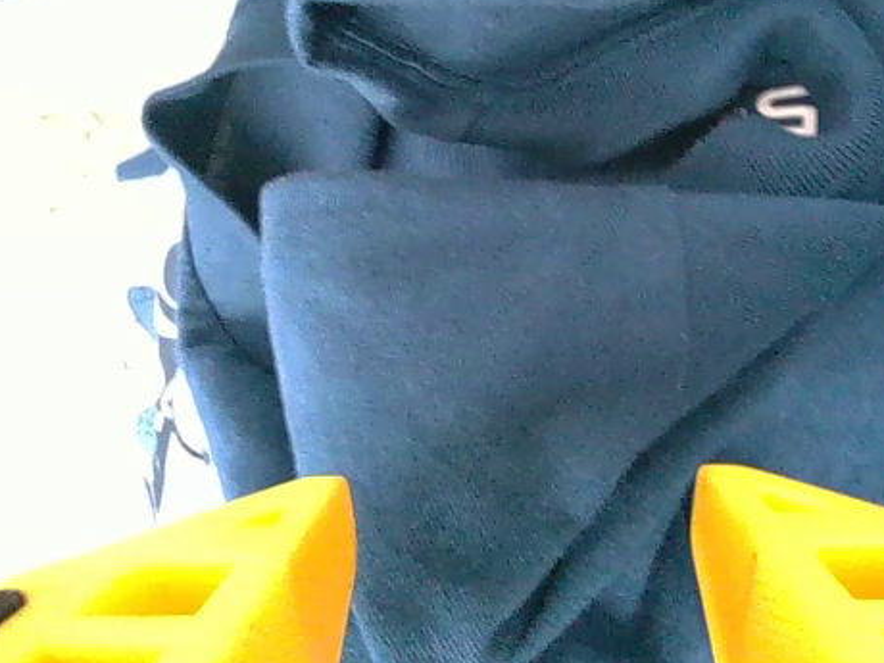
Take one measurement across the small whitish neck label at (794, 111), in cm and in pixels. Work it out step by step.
Physical span ~ 1.1 cm
Edges: (756, 111), (817, 111)
Span in pixels = 817 - 756 = 61 px
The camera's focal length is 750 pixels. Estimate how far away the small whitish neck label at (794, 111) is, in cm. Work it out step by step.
Depth = focal length * physical span / span in pixels = 750 * 1.1 / 61 = 13.5 cm
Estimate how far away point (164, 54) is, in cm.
30.2
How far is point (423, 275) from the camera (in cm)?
12.1
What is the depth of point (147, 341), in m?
0.308
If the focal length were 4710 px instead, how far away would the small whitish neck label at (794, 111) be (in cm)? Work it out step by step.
Depth = focal length * physical span / span in pixels = 4710 * 1.1 / 61 = 84.9 cm
